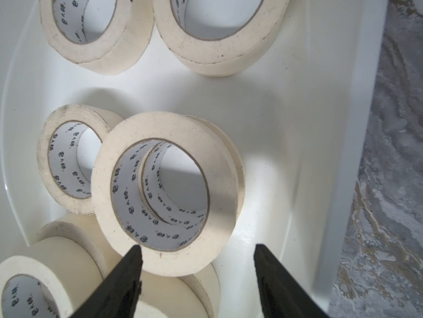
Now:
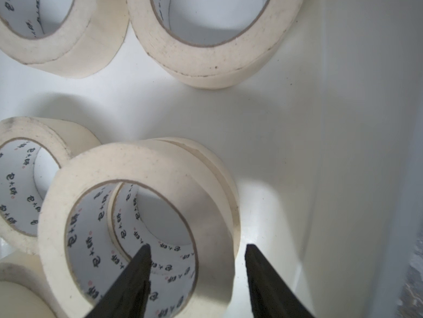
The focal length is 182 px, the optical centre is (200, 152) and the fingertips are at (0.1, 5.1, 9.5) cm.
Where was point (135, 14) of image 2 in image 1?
[159, 20]
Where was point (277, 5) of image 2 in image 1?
[269, 4]
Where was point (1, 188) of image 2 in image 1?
[55, 162]
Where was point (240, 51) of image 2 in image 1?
[241, 41]
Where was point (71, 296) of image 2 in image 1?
[114, 230]
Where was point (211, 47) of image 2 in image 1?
[218, 40]
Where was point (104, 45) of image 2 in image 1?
[134, 46]
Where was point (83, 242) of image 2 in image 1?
[121, 193]
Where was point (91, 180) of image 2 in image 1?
[130, 140]
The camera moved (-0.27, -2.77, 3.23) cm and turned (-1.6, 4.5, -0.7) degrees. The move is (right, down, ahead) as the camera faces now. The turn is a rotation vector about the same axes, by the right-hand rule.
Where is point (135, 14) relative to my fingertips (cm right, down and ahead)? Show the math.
Match in image 1: (159, 20)
Lens distortion: small
Corrected for the turn = (159, 20) rotated by (1.6, -4.5, 0.7) degrees = (144, 9)
Shift in x = 144 - 135 = 9 px, too small to triangulate
Depth ~ 12.4 cm
Right of the camera ~ -4.4 cm
Down from the camera ~ -8.7 cm
From the fingertips = (right, down, depth) - fingertips = (-4.4, -8.7, 12.4) - (0.1, 5.1, 9.5) = (-4.5, -13.8, 2.9) cm
Between the fingers? no
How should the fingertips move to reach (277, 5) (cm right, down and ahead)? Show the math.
Match in image 1: (269, 4)
Lens distortion: small
Corrected for the turn = (269, 4) rotated by (1.6, -4.5, 0.7) degrees = (256, 0)
Shift in x = 256 - 277 = -21 px
Pixels from centre = 256 - 200 = 56 px
Depth = (focal length * move right - pixels from centre * move ahead) / shift = (182 * (-0.27) - 56 * 3.23) / (-21) = (-49.14 - 180.88) / (-21) = -230.02 / (-21) = 11.0 cm
Right of the camera ~ 4.7 cm
Down from the camera ~ -8.3 cm
From the fingertips = (right, down, depth) - fingertips = (4.7, -8.3, 11.0) - (0.1, 5.1, 9.5) = (4.6, -13.4, 1.5) cm
Between the fingers? no
